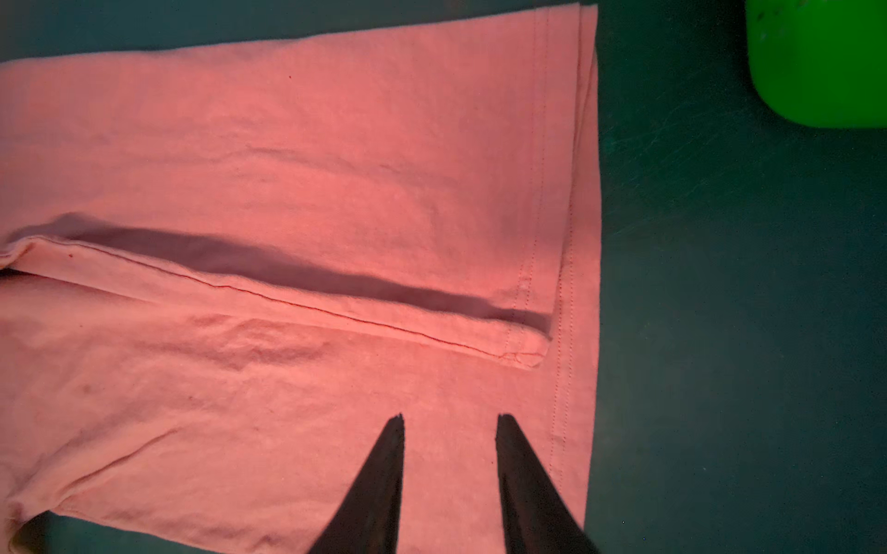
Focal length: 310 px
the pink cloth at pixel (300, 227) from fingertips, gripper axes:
8.3 centimeters left, 2.1 centimeters up and 11.6 centimeters forward.
